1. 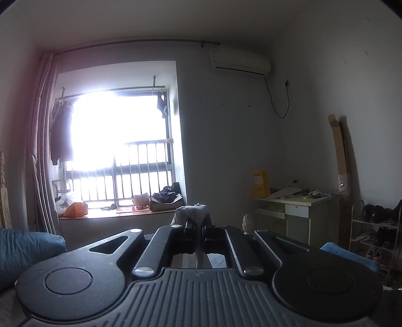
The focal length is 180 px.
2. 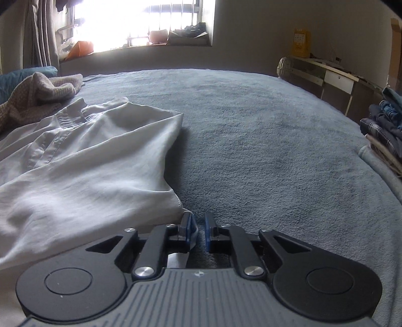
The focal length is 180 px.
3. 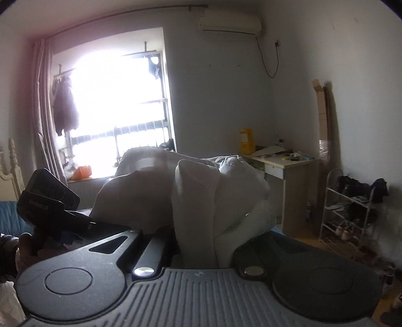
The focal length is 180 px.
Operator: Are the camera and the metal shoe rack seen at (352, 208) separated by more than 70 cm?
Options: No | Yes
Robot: Yes
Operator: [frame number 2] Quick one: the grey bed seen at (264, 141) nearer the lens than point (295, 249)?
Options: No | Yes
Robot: No
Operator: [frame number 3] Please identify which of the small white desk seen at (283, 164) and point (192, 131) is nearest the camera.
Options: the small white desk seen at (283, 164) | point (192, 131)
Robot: the small white desk seen at (283, 164)
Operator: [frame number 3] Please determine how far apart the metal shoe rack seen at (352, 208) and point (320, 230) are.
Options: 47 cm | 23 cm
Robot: 47 cm
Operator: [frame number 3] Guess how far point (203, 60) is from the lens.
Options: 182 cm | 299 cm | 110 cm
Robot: 182 cm
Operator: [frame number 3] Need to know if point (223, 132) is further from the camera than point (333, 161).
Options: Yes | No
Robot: Yes
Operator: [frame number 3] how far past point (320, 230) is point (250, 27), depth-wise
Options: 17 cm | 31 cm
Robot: 31 cm
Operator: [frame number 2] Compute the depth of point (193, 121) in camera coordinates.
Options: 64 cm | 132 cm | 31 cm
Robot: 31 cm
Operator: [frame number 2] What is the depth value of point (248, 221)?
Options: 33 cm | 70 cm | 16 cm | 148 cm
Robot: 16 cm
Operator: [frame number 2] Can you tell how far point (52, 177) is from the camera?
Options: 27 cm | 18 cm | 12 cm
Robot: 18 cm
